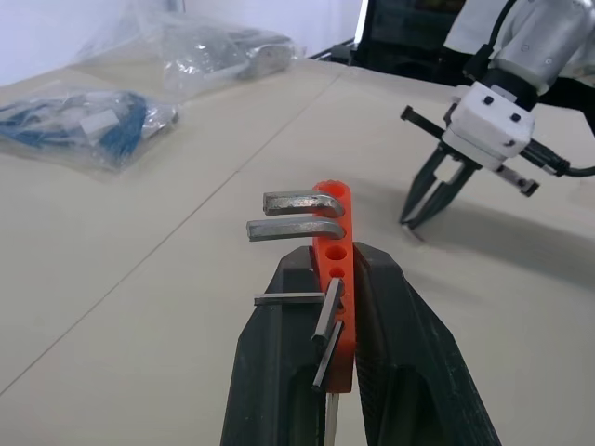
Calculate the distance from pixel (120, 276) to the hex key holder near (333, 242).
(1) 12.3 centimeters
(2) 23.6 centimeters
2
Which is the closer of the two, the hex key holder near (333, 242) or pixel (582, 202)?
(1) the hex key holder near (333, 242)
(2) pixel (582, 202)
1
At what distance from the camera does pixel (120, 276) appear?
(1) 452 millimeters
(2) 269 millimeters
2
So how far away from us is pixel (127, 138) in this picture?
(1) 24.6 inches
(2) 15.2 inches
2
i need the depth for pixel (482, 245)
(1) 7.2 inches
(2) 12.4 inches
2
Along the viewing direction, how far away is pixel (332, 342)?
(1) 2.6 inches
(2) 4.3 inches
1
